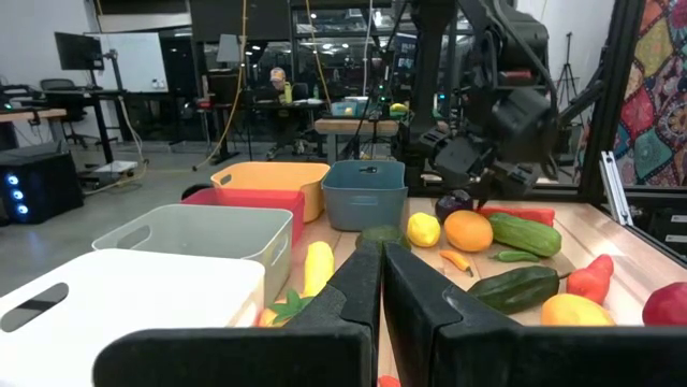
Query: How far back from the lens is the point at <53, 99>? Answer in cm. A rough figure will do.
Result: Around 347 centimetres.
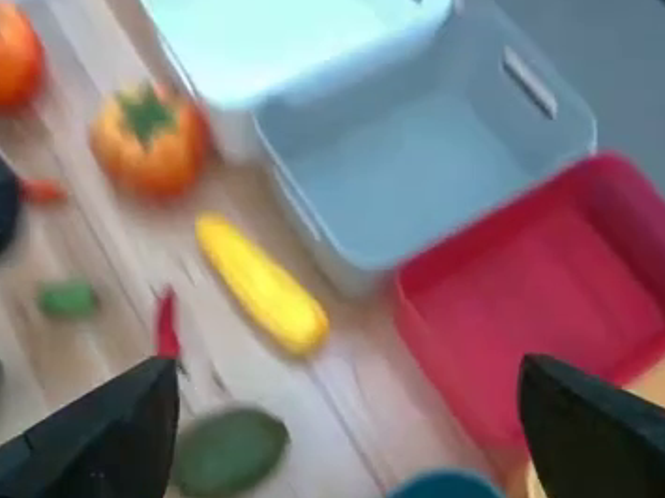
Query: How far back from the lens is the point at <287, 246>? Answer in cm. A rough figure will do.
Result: Around 44 centimetres.
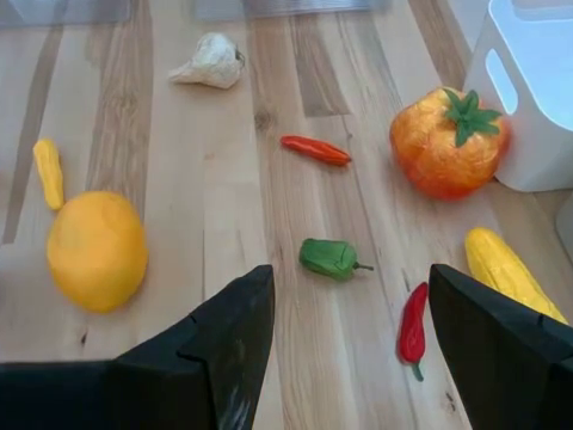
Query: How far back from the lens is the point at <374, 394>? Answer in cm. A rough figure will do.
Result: Around 23 centimetres.
